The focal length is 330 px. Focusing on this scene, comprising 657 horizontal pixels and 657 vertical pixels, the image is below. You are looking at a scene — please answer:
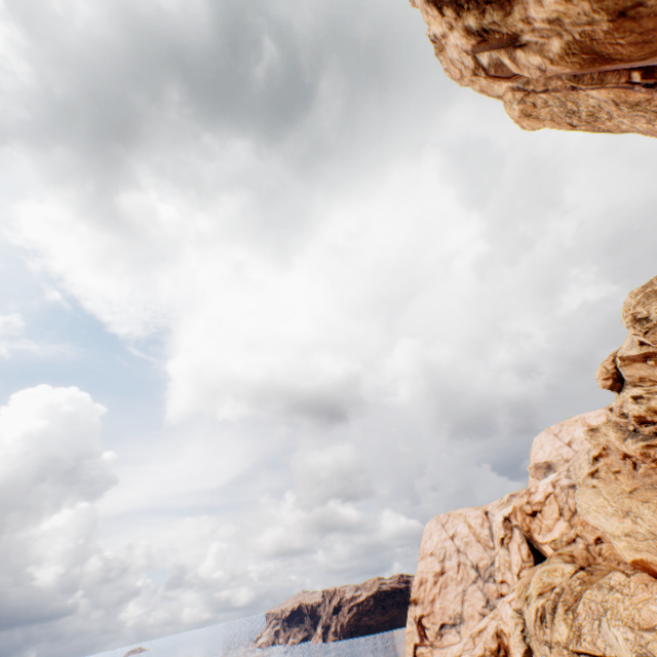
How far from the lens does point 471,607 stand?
73.8 meters

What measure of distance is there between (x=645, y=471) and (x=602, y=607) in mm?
16176

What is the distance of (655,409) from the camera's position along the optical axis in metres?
29.3

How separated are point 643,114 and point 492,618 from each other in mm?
75245

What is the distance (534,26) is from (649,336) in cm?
2824

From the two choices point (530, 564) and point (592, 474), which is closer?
point (592, 474)

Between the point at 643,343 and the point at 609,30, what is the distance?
3170cm

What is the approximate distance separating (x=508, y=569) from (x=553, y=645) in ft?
96.1

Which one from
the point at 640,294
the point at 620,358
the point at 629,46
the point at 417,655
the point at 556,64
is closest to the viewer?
the point at 629,46

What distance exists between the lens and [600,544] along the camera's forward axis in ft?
148

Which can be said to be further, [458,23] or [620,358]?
[620,358]

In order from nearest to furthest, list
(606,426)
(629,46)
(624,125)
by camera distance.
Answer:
(629,46)
(624,125)
(606,426)

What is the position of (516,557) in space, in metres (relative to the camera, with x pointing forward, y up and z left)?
(61.44, -42.91, -35.23)

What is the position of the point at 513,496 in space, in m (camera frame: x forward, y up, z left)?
(78.50, -40.11, -44.28)

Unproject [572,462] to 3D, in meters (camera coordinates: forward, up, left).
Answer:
(61.00, -24.88, -45.27)

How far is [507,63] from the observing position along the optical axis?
5.93 m

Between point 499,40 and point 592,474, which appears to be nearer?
point 499,40

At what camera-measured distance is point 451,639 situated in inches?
2896

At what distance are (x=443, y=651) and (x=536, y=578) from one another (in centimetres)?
4470

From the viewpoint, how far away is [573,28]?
427cm

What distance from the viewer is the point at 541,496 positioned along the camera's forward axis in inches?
2371

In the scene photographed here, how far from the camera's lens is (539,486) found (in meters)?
61.3

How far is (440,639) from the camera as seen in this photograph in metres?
74.7
